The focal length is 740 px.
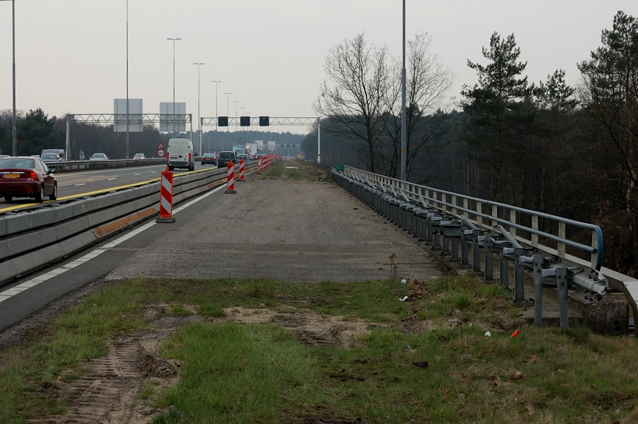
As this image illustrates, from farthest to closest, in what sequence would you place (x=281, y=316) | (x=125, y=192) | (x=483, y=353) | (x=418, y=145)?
(x=418, y=145) > (x=125, y=192) > (x=281, y=316) > (x=483, y=353)

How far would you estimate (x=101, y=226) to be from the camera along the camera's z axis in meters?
16.0

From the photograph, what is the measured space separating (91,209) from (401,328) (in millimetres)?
9157

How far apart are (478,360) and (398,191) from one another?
16.7 meters

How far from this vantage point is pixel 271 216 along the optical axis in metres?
22.6

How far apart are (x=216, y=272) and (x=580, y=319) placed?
603cm

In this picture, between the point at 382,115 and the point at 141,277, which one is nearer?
the point at 141,277

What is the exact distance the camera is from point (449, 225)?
13.4 metres

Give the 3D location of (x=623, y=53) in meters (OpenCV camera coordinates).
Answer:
(14.31, -7.46, 34.72)

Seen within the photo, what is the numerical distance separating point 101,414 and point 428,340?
11.6ft

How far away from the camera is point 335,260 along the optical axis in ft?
44.8

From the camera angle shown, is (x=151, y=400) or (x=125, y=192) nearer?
(x=151, y=400)

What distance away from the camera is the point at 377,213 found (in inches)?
990

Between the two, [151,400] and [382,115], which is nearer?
[151,400]

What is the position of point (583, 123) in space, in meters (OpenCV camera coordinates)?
(13.05, -4.35, 36.44)

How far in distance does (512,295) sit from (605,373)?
140 inches

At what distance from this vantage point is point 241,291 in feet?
33.3

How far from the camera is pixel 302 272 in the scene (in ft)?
40.2

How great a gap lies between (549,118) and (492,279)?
59.8 m

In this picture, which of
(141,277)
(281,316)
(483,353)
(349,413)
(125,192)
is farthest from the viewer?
(125,192)

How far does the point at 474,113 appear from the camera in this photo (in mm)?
62969

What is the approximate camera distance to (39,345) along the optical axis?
6891 millimetres

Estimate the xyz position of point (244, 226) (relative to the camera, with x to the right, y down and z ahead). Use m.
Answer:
(-1.95, 0.39, 19.41)
